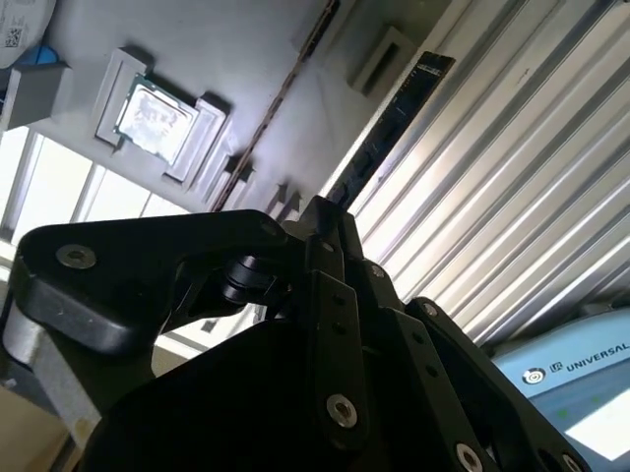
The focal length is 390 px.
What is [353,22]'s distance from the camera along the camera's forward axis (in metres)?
0.205

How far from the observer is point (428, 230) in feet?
0.903

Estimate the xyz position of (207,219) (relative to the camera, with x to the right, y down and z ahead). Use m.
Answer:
(-0.027, -0.004, 0.097)

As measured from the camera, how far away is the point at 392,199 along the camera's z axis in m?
0.264

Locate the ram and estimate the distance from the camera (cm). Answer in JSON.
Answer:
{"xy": [395, 124], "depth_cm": 14.1}

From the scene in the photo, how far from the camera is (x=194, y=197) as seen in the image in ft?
0.816

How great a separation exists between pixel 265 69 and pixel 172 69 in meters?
0.051

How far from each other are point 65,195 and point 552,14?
0.316m

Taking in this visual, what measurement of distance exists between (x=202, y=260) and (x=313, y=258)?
29 mm

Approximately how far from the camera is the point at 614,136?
9.63 inches

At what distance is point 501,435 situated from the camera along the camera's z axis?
0.275 ft

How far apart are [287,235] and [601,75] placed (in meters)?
0.231

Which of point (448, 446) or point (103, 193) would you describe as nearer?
point (448, 446)

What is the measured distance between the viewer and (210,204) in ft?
0.798

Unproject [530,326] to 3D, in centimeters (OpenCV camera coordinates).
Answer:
(17.9, 7.6, 32.1)

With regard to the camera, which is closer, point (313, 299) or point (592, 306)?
point (313, 299)

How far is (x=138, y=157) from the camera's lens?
236 millimetres

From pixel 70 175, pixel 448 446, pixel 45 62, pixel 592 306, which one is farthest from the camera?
pixel 592 306
